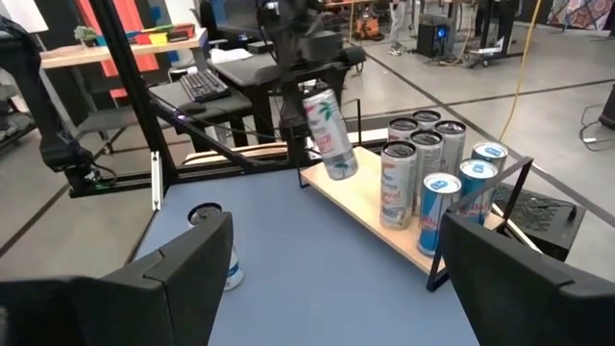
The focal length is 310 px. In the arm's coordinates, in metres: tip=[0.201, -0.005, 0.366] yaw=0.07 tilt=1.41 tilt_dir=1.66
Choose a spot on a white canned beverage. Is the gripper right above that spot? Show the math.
White canned beverage: pixel (325, 121)
Going straight down, the gripper lands: below the picture
Gap right in the picture ≈ -0.002 m
Gap up in the picture ≈ 0.401 m
Picture right, in the arm's axes = (cos(yaw), sin(yaw)) = (cos(0.07), sin(0.07)) = (0.998, 0.070)
Picture up, in the arm's axes = (-sin(yaw), cos(yaw)) = (-0.070, 0.998)
Move = gap right * picture right + gap up * picture up = -0.002 * (0.998, 0.070) + 0.401 * (-0.070, 0.998) = (-0.030, 0.400) m
Goal = tip + move = (0.201, -0.005) + (-0.030, 0.400) = (0.171, 0.395) m
Length of the move = sqrt((-0.030)^2 + 0.400^2) = 0.401 m
Lined up (within 0.02 m)? 0.401 >= 0.02, so no
